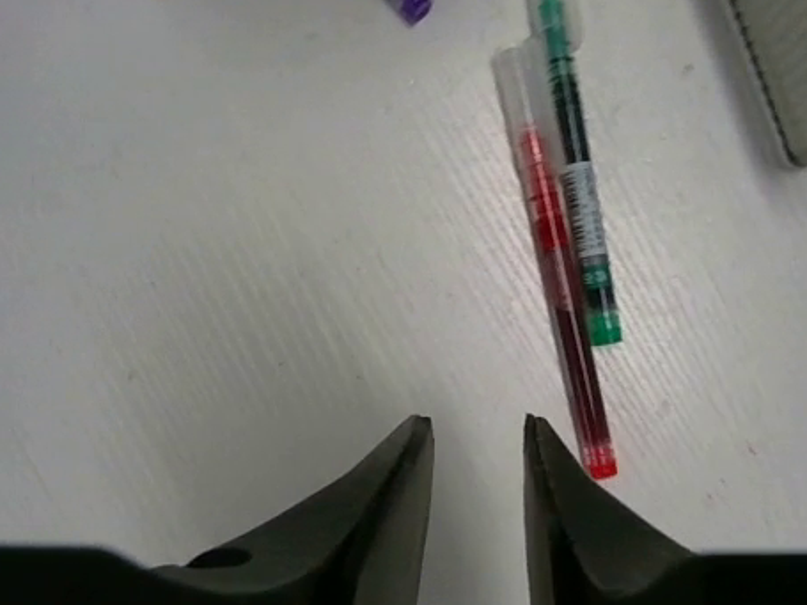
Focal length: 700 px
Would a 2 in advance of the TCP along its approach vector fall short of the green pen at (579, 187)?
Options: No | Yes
Yes

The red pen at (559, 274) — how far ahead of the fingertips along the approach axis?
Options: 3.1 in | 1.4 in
3.1 in

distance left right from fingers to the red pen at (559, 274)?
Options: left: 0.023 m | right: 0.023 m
right: 0.023 m

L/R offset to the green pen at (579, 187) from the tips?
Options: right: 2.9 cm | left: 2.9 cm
right: 2.9 cm

